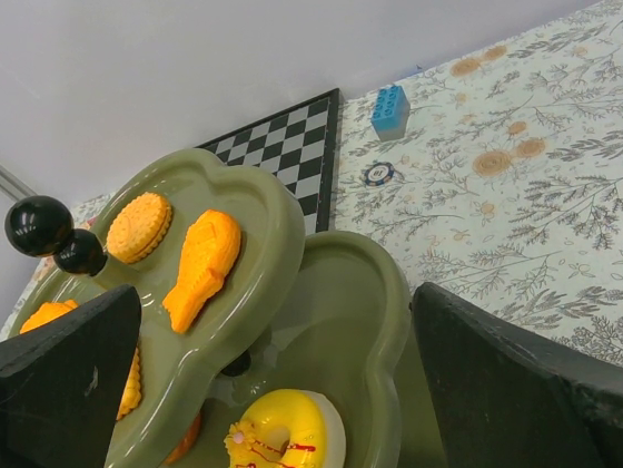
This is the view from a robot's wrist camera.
the surface at (33, 321) or the surface at (80, 99) nearer camera: the surface at (33, 321)
Euclidean the surface at (33, 321)–the surface at (278, 109): 602 mm
the surface at (199, 89) range from camera: 783 mm
the surface at (278, 109) compared to the surface at (391, 279), nearer: the surface at (391, 279)
